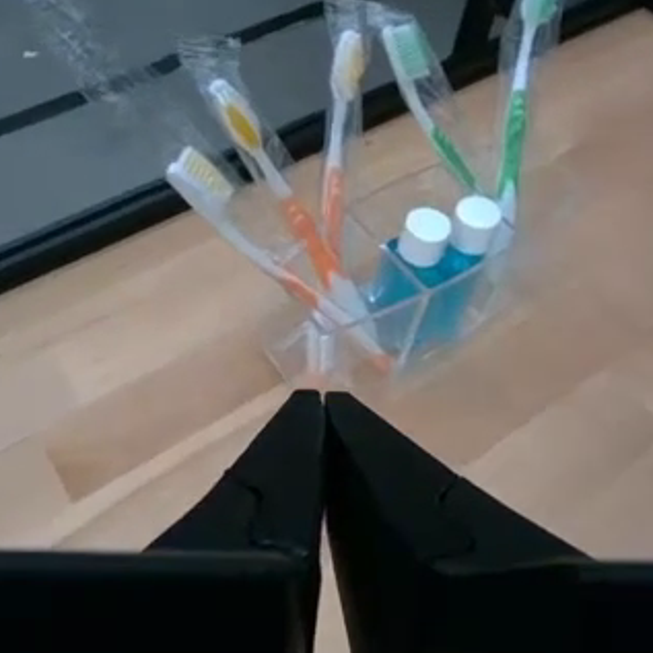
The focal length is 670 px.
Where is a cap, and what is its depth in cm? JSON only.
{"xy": [421, 246], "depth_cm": 32.6}
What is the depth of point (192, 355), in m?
0.390
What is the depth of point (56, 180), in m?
1.702
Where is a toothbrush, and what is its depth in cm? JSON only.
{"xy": [402, 38], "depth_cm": 30.8}
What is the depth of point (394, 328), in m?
0.349
